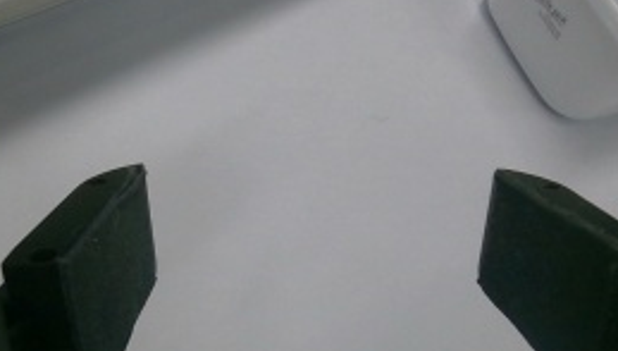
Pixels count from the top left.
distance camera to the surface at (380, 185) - 24.2 cm
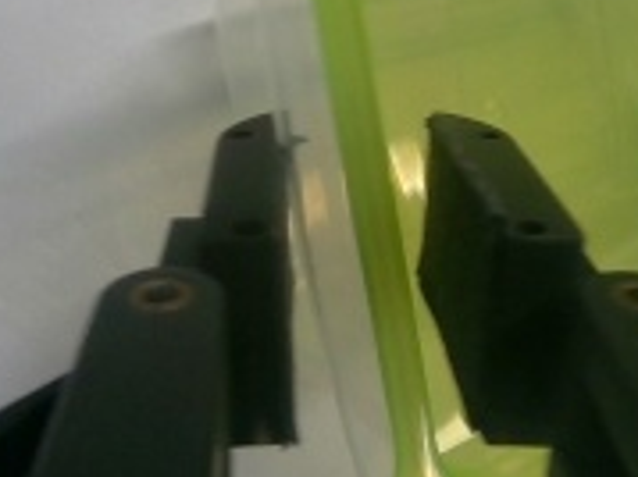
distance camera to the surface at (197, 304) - 7.3 cm
